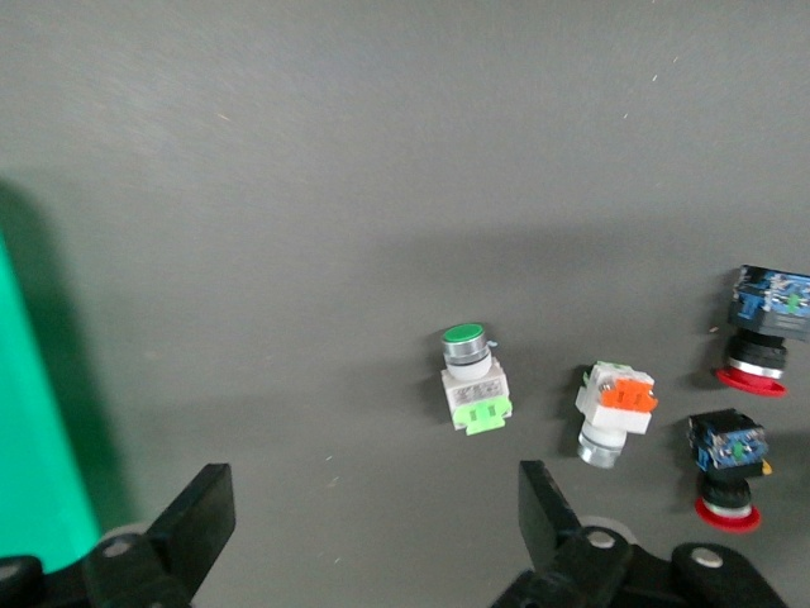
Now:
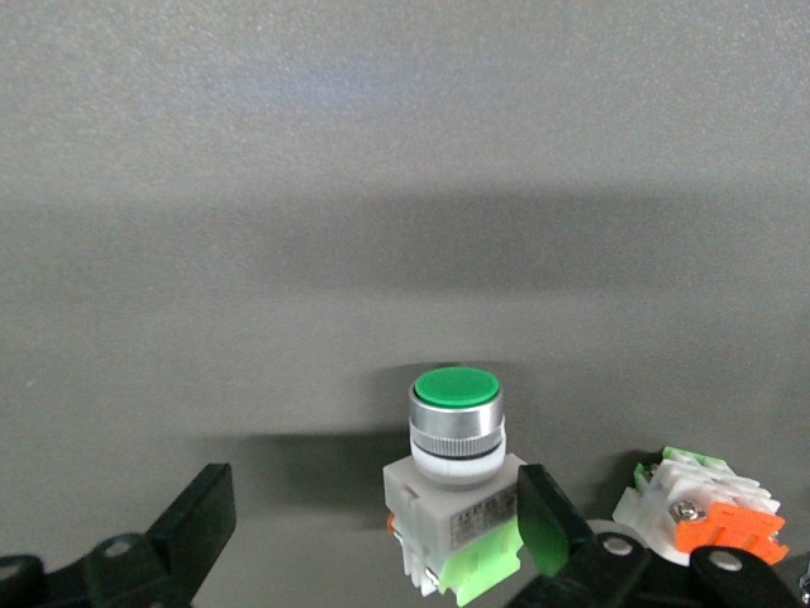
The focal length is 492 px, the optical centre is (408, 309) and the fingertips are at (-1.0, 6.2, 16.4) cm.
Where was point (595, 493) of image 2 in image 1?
[564, 392]
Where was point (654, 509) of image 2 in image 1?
[592, 391]
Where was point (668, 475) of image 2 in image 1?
[596, 372]
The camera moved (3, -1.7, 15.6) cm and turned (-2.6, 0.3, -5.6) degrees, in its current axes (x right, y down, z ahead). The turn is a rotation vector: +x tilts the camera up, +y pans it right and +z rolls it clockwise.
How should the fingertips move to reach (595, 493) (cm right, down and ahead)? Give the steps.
Same point in image 1: (564, 392)
Lens distortion: small
With the camera's turn undone = (564, 392) rotated by (2.6, -0.3, 5.6) degrees = (552, 384)
Disparity in y = 384 - 493 = -109 px
Pixels from centre = 384 - 309 = 75 px
Depth = (focal length × move down - pixels from centre × move ahead) / disparity = (492 × (-1.7) - 75 × 15.6) / (-109) = (-836.4 - 1170) / (-109) = -2006.4 / (-109) = 18.4 cm
Right of the camera = (x - centre x) × depth / focal length = (595 - 408) × 18.4 / 492 = 7.0 cm
Down from the camera = (y - centre y) × depth / focal length = (493 - 309) × 18.4 / 492 = 6.9 cm
Offset = (right, down, depth) - fingertips = (7.0, 6.9, 18.4) - (-1.0, 6.2, 16.4) = (8.0, 0.7, 2.0) cm
Between the fingers? no
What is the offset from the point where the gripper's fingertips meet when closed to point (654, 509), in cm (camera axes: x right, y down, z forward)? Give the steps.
Same point in image 1: (592, 391)
Lens distortion: small
With the camera's turn undone = (592, 391) rotated by (2.6, -0.3, 5.6) degrees = (580, 385)
Disparity in y = 385 - 509 = -124 px
Pixels from centre = 385 - 309 = 76 px
Depth = (focal length × move down - pixels from centre × move ahead) / disparity = (492 × (-1.7) - 76 × 15.6) / (-124) = (-836.4 - 1185.6) / (-124) = -2022 / (-124) = 16.3 cm
Right of the camera ≈ 8.2 cm
Down from the camera ≈ 6.8 cm
Offset = (right, down, depth) - fingertips = (8.2, 6.8, 16.3) - (-1.0, 6.2, 16.4) = (9.2, 0.6, -0.1) cm
Between the fingers? no
